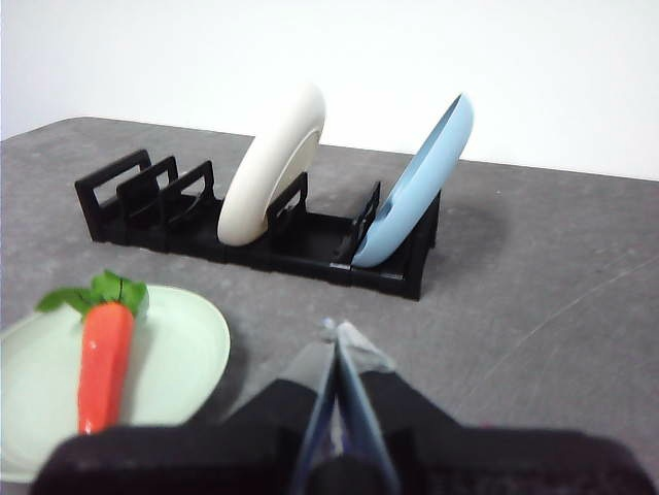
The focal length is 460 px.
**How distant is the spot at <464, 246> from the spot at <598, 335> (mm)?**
172 mm

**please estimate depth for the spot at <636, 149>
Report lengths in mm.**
683 mm

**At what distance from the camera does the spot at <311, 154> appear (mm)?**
529 mm

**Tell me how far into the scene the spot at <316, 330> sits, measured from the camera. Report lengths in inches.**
16.7 in

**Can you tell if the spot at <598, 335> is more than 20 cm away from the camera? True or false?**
true

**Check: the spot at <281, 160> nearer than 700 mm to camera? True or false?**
true

